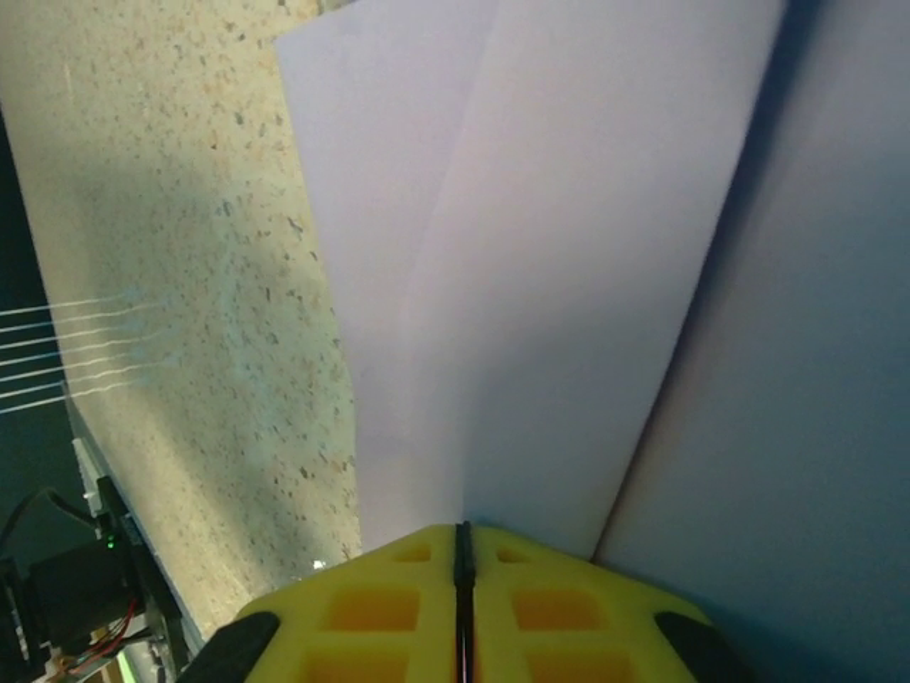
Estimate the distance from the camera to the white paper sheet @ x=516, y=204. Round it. 7 centimetres
